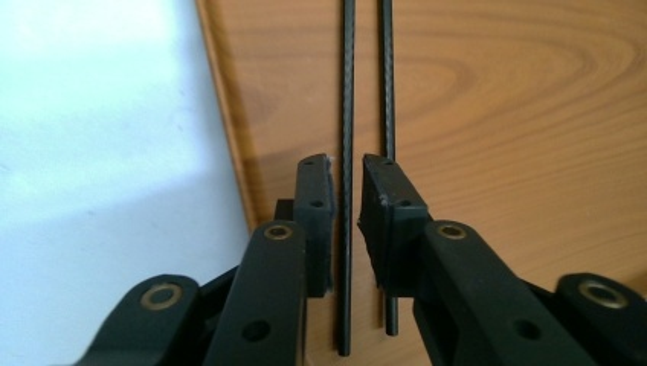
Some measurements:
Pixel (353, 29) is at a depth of 13.7 centimeters.
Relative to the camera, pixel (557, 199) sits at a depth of 16.2 centimeters.
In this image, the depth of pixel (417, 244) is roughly 7.6 centimeters.
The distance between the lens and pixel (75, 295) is 9.7 centimeters.
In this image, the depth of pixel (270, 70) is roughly 12.4 centimeters.
